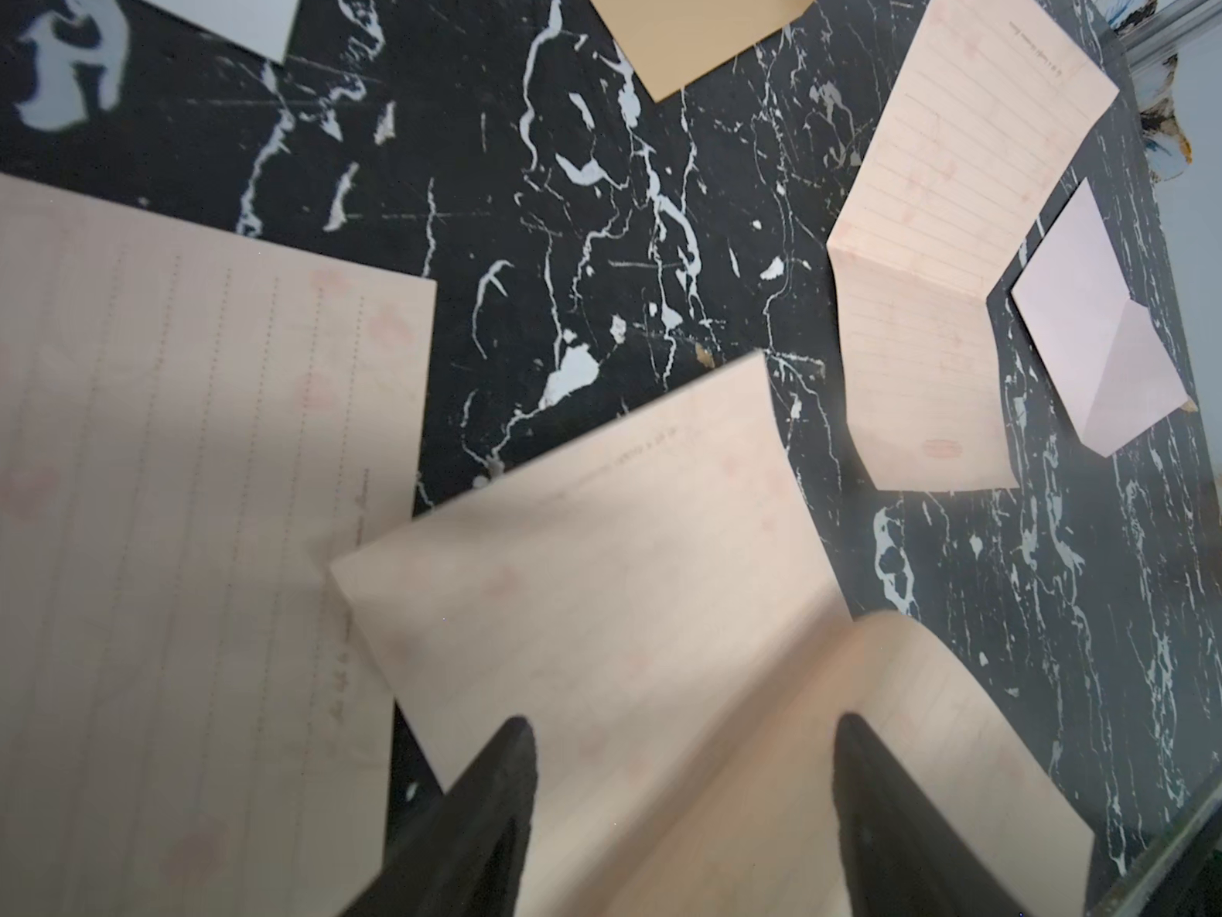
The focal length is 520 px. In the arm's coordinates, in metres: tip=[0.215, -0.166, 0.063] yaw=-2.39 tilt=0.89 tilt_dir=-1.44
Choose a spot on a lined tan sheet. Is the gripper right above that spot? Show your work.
Lined tan sheet: pixel (195, 371)
Going straight down, the gripper lands at: (573, 691)
Gap right in the image ≈ -0.083 m
Gap up in the image ≈ 0.065 m
Image right, in the arm's axes = (cos(yaw), sin(yaw)) = (cos(-2.39), sin(-2.39)) = (-0.731, -0.683)
Image up, in the arm's axes = (-sin(yaw), cos(yaw)) = (0.683, -0.731)
Move = gap right × image right + gap up × image up = -0.083 × (-0.731, -0.683) + 0.065 × (0.683, -0.731) = (0.105, 0.009) m
Goal = tip + move = (0.215, -0.166) + (0.105, 0.009) = (0.320, -0.157) m
Length of the move = √(0.105² + 0.009²) = 0.105 m
Lined up (within 0.02 m)? 0.105 ≥ 0.02, so no
